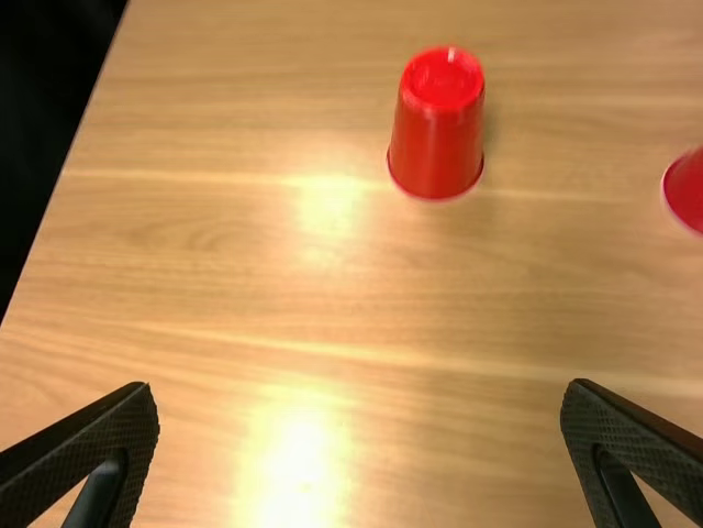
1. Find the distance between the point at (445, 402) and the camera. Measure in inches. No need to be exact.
Roughly 14 in from the viewpoint.
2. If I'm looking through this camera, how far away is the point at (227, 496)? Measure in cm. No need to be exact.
35 cm from the camera.
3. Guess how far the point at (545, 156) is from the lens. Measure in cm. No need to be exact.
Its depth is about 41 cm.
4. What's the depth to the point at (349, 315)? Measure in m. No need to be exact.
About 0.38 m from the camera.
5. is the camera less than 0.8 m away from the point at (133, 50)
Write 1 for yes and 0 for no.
1
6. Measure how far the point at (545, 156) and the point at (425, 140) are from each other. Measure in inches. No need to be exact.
Somewhere around 6 in.
